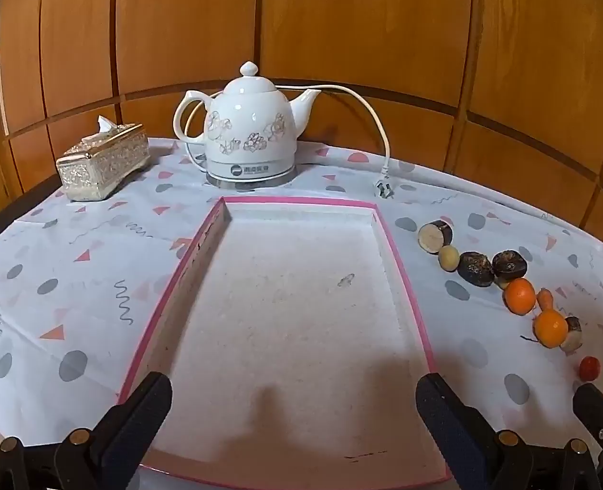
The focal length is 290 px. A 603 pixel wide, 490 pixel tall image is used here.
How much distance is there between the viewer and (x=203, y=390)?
16.8 cm

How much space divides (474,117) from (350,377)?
519 mm

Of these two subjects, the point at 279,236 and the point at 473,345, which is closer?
the point at 473,345

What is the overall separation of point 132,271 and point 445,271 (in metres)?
0.338

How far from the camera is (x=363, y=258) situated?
0.299 m

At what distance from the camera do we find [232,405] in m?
0.161

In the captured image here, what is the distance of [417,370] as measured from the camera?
178 millimetres

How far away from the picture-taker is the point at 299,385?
0.583ft

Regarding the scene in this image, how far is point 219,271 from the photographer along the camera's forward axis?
273 millimetres

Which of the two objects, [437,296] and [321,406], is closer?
[321,406]

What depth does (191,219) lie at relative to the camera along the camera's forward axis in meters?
0.361

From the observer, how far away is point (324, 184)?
46.3 cm

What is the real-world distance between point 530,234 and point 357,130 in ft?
1.193

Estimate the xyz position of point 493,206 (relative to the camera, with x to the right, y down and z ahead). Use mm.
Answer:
(367, -88, 476)

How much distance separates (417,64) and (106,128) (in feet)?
1.896

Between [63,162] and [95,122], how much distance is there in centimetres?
31.7

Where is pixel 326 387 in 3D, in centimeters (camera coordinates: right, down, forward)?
(1.7, 9.3, 17.7)

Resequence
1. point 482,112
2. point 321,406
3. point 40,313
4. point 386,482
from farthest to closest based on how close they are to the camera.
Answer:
point 482,112, point 40,313, point 321,406, point 386,482

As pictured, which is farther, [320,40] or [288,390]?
[320,40]

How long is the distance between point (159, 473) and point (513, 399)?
26.1 centimetres

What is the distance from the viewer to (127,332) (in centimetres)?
20.5

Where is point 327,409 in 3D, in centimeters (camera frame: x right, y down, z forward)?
(1.7, 10.2, 16.3)

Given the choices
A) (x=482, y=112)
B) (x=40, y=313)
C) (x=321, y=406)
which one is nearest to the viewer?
(x=321, y=406)
